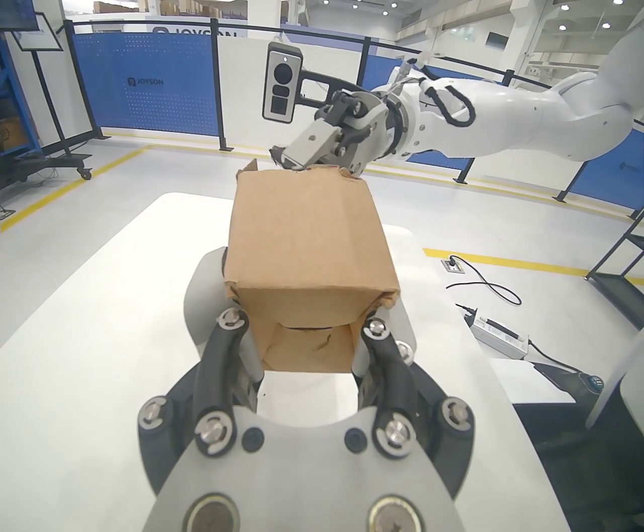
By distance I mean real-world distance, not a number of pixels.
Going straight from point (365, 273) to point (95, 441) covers 10.7 in.
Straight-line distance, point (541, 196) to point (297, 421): 158.6 in.
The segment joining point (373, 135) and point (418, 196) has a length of 100.3 in.
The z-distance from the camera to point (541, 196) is 110.5 in.
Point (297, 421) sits 9.2 in from the camera.
